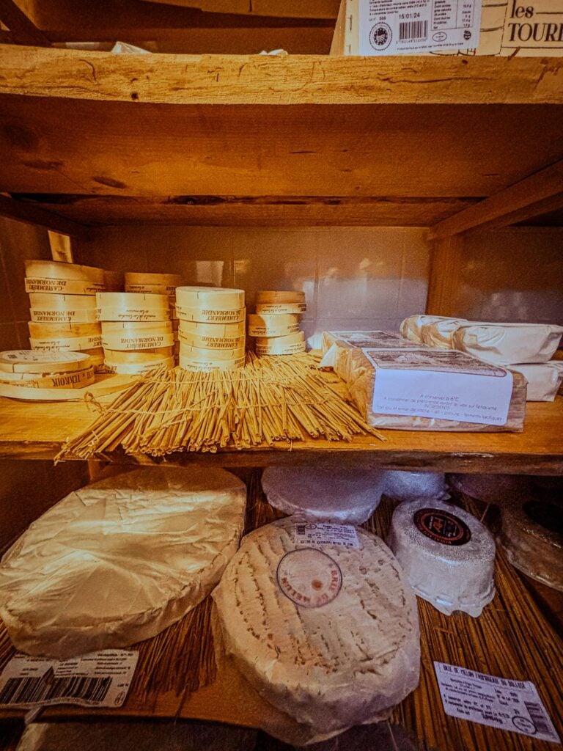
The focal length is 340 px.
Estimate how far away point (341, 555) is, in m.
0.493
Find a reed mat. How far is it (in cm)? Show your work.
Location: (220, 411)
Edges: (64, 444), (355, 408)
Span in the image = sqrt((355 - 64)^2 + (444 - 408)^2) = 293 px
Real span ≈ 37.1 cm
Depth = focal length * real span / span in the image = 340 * 37.1 / 293 = 43.1 cm
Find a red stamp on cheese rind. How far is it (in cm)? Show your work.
Location: (309, 577)
Edges: (278, 564), (339, 590)
Span in the image = sqrt((339 - 278)^2 + (590 - 564)^2) = 66 px
Real span ≈ 9.0 cm
Depth = focal length * real span / span in the image = 340 * 9.0 / 66 = 46.4 cm
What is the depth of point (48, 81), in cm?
31.0
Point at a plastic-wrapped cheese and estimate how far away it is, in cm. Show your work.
Location: (319, 625)
Edges: (240, 548), (401, 700)
Span in the image = sqrt((401 - 240)^2 + (700 - 548)^2) = 221 px
Real span ≈ 26.4 cm
Depth = focal length * real span / span in the image = 340 * 26.4 / 221 = 40.6 cm
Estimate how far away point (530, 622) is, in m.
0.471
